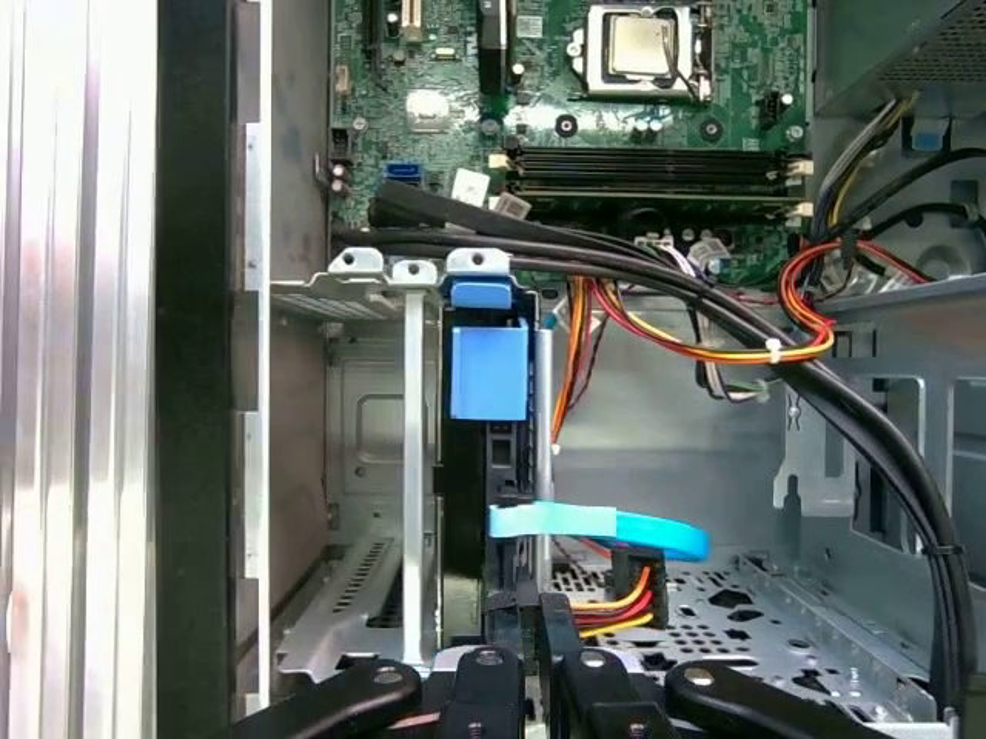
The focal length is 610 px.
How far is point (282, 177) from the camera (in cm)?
24.3
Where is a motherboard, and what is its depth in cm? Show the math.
Position in the image: (638, 119)
Opposite edges: (330, 142), (806, 142)
Size in pixels = 806 - 330 = 476 px
Actual size ≈ 24.6 cm
Distance from the camera = focal length * actual size / size in pixels = 610 * 24.6 / 476 = 31.5 cm
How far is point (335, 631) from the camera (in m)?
0.20
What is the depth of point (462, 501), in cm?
17.9
